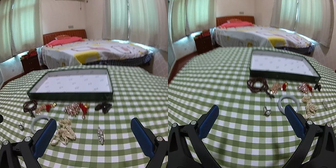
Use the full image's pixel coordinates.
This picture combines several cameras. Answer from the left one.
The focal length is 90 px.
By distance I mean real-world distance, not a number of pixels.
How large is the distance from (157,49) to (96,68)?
1482mm

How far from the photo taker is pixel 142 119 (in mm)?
205

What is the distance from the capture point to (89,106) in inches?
10.93

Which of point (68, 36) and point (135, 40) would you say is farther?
point (68, 36)

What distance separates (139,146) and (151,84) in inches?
12.95

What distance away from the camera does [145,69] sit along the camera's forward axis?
150.6 cm

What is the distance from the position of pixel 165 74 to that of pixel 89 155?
177.6cm

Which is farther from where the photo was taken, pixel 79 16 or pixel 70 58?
pixel 79 16

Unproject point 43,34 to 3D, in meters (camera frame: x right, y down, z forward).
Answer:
(-1.169, -1.420, 2.150)

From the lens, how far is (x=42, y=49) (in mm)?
1950

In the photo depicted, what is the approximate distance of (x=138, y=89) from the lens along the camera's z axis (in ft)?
1.095

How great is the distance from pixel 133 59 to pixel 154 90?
850 mm

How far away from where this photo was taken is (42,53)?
1943 millimetres

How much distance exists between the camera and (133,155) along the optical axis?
125 millimetres

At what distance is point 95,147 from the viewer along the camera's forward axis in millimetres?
161

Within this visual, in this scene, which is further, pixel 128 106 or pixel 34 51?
pixel 34 51

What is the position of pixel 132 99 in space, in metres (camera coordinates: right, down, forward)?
(0.169, 0.051, 0.285)
